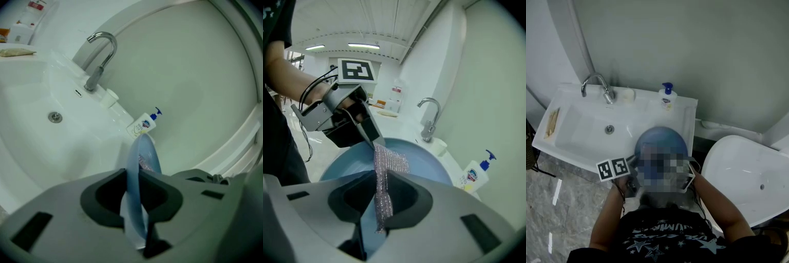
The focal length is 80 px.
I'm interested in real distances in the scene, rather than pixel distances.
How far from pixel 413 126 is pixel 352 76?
66.0cm

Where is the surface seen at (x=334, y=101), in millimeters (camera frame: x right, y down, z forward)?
(-80, -41, 82)

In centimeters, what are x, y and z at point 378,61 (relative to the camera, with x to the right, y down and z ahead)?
(-70.5, -355.1, 310.5)

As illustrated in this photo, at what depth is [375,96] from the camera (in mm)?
3770

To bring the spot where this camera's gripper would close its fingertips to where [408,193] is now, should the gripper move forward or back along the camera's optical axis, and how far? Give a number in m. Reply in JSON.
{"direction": "back", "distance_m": 0.038}

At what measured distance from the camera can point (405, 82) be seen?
4.867 feet

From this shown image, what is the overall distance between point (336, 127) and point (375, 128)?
85mm

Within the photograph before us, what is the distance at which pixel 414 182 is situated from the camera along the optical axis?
6.9cm

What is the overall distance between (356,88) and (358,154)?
0.374 feet

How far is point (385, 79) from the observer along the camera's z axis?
11.347 ft

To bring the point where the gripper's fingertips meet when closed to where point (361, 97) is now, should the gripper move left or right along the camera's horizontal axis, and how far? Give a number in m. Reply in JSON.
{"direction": "left", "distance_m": 0.028}

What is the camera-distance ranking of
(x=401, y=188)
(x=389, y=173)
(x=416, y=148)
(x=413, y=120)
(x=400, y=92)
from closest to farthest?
(x=401, y=188) → (x=389, y=173) → (x=416, y=148) → (x=413, y=120) → (x=400, y=92)

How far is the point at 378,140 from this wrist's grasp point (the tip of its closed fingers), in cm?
4.7

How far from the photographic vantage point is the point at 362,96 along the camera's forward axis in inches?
4.24

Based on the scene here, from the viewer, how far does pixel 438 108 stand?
1.388ft

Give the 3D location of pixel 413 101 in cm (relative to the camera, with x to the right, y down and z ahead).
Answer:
(26.5, -40.2, 100.9)

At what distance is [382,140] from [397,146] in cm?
4.8

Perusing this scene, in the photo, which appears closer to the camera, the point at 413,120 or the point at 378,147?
the point at 378,147

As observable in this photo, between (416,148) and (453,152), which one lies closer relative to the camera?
(416,148)

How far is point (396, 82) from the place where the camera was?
145.6cm

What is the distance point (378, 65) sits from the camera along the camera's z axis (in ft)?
10.538

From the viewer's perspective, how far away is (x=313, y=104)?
0.082m

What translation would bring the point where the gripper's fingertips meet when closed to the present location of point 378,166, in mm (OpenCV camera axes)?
(0, -1, 3)

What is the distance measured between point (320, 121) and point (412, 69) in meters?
1.945

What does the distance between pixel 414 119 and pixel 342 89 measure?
0.804 m

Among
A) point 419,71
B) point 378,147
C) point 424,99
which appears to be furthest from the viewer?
point 419,71

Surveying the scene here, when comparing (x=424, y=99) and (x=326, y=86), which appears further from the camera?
(x=424, y=99)
